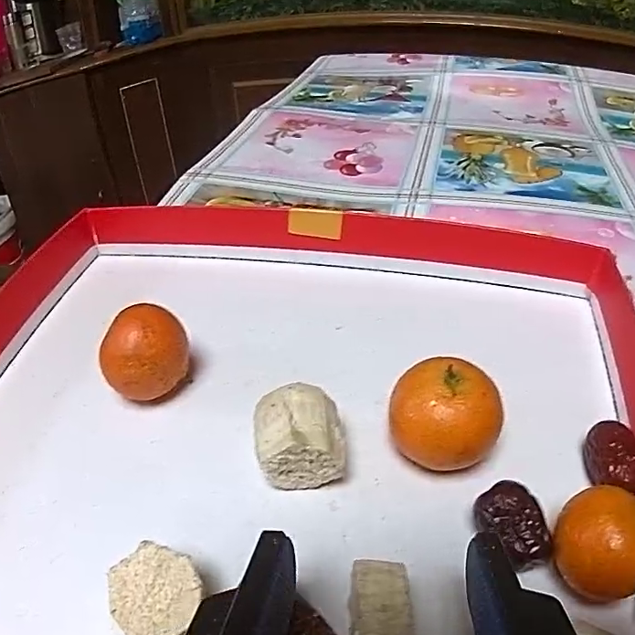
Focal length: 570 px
**Is the orange seen at (444,414) thinner than 1.5 cm in width?**
no

**Would the orange seen at (444,414) need to be nudged right or left to be horizontally centred in the image?**
left

